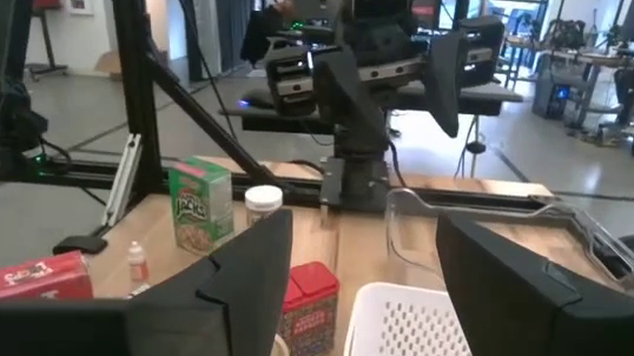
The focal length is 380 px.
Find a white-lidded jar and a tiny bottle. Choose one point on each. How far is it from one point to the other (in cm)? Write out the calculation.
White-lidded jar: at (264, 196), depth ~ 45.9 cm
Tiny bottle: at (136, 256), depth ~ 45.0 cm
Gap in the image plane ~ 16.7 cm
Depth gap = 45.9 - 45.0 = 0.9 cm
Straight-line distance = sqrt(gap in the image plane**2 + depth gap**2) = sqrt(16.7**2 + 0.9**2) = 16.7 cm
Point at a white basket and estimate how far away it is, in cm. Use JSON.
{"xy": [405, 335], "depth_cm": 36.8}
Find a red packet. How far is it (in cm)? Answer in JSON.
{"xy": [52, 278], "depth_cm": 28.6}
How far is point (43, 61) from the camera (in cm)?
492.4
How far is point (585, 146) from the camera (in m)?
3.977
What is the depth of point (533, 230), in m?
0.634
